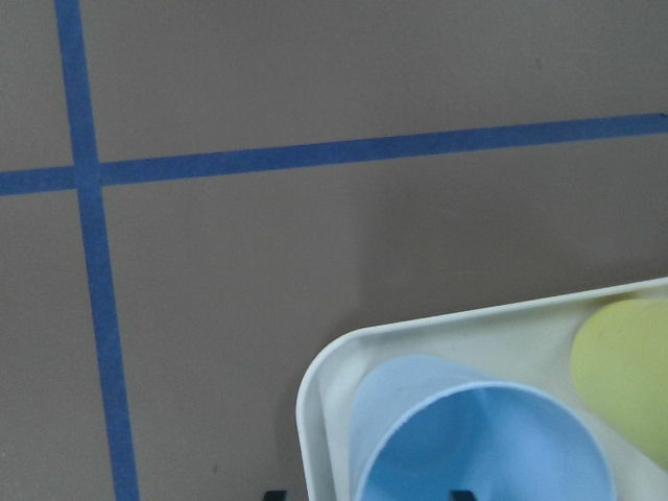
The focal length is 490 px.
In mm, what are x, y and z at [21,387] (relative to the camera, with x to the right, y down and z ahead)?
(-131, 56, 202)

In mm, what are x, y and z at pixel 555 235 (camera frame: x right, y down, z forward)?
(103, -8, 225)

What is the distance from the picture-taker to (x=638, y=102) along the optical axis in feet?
0.75

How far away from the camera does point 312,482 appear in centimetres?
20.2

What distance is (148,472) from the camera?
8.18 inches

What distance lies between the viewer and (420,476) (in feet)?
0.70

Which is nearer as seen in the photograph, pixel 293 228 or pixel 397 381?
pixel 397 381

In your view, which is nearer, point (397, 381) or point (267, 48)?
point (397, 381)

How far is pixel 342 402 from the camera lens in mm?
212

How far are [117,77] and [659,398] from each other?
237 millimetres

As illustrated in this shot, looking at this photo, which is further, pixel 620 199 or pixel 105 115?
pixel 620 199

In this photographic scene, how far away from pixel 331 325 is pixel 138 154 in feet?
0.36

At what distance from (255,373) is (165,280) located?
5.6 cm

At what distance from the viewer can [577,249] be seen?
0.23 metres

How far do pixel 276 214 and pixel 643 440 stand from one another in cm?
16.4

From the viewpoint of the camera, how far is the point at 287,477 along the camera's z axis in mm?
214

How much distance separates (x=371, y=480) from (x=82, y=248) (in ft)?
0.52

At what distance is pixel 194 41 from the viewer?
207mm

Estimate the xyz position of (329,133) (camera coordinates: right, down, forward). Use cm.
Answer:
(-0.2, -5.3, 21.4)

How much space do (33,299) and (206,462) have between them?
10.0cm

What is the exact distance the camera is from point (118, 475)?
20.6 cm
